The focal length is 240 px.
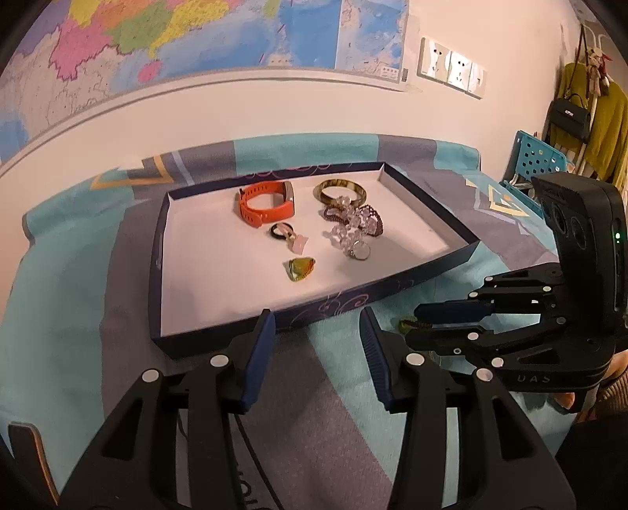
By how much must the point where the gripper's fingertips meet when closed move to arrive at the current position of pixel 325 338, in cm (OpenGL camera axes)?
(0.7, -2.5, -3.1)

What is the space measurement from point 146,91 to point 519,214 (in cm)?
65.2

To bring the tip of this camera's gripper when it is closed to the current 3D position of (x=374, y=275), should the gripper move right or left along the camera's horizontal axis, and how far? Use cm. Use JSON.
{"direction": "right", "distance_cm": 5.1}

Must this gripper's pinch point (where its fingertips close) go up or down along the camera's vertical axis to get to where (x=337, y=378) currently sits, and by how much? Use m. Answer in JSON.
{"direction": "down", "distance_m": 0.046}

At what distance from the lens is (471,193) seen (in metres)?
0.360

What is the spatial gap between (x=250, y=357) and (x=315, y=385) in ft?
0.248

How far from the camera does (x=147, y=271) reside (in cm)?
18.2

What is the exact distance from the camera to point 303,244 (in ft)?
0.723

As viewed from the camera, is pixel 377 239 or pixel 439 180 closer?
pixel 377 239

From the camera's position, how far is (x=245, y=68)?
0.830 ft

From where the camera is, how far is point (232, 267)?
198 mm

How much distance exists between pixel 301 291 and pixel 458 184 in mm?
369

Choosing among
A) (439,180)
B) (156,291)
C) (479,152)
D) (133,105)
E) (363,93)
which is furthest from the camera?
(479,152)

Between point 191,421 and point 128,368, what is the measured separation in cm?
12.9

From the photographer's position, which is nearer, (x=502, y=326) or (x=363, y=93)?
(x=502, y=326)

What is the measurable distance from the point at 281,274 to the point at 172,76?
1.001ft

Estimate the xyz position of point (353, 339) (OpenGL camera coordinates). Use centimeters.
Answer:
(2.6, -6.1, -16.2)

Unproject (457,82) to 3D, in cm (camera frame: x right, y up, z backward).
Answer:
(31.7, 38.2, -36.8)

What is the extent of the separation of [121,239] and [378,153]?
428mm

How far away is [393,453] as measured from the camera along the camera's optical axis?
102 mm

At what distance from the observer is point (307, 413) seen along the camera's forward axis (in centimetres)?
12.2

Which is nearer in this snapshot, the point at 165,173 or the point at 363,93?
the point at 165,173

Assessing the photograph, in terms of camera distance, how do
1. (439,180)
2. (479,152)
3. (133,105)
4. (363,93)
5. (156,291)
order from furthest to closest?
(479,152) → (439,180) → (363,93) → (133,105) → (156,291)

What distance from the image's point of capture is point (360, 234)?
0.788 feet

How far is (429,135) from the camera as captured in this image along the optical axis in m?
0.450

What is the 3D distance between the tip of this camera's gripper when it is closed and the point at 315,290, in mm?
59

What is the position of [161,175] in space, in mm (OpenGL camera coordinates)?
(-224, 112, -286)
